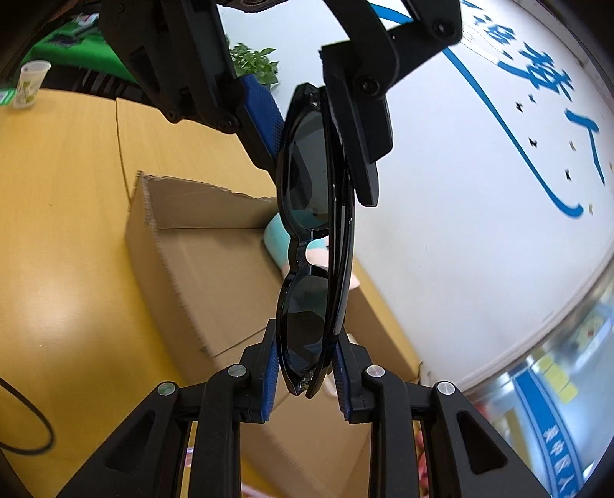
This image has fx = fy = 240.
1. How far is the surface at <387, 179> from where the picture was taken?
1) 84.1 cm
2) 171.0 cm
3) 59.0 cm
4) 119.9 cm
1) 84.1 cm
2. Report the depth value at the surface at <449, 360>.
1) 258.1 cm
2) 80.9 cm
3) 144.5 cm
2) 80.9 cm
3. What is the distance between the camera and the surface at <398, 444>?
1) 2.4 cm
2) 7.2 cm
3) 4.2 cm
3) 4.2 cm
4. Which is farther away in this picture, the surface at <312, 441> or the surface at <450, 435>?
1) the surface at <312, 441>
2) the surface at <450, 435>
1) the surface at <312, 441>
